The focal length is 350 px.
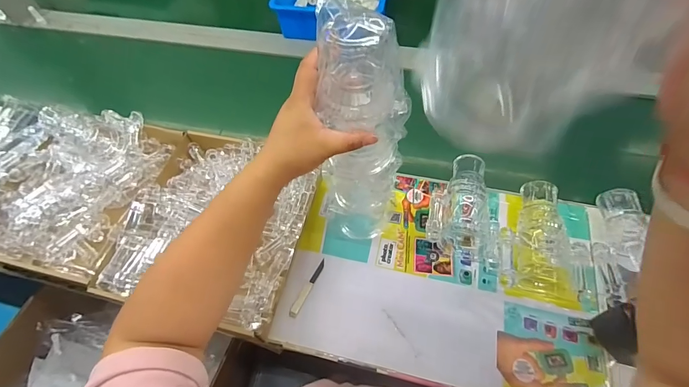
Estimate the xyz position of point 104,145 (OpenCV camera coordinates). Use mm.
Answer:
(-438, -88, 636)

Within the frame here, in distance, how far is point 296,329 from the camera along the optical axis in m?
0.52

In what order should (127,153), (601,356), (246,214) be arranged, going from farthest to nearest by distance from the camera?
(127,153) > (601,356) > (246,214)

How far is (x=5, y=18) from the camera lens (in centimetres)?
104.3

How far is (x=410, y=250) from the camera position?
576 mm

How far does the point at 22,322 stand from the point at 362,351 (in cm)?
67.1

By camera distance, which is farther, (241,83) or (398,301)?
(241,83)

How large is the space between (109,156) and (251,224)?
0.46 metres

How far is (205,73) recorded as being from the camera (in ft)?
3.37

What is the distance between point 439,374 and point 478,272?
0.16m

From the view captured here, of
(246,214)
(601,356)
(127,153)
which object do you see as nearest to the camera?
(246,214)

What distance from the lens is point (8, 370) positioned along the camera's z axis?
0.67 m

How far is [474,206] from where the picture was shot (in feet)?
1.88

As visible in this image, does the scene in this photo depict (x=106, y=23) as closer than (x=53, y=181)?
No

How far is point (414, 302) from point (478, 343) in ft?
0.34

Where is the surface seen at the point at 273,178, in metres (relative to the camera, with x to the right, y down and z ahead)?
(-0.069, -0.015, 0.335)

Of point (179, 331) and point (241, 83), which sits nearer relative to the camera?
point (179, 331)

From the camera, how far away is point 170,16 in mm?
1395

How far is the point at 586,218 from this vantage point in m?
0.58

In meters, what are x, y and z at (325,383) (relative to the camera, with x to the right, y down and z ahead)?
(-0.032, 0.317, 0.578)

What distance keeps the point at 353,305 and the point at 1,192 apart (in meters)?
0.64

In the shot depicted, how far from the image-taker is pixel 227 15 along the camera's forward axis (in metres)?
1.54

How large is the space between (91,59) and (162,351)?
1087mm
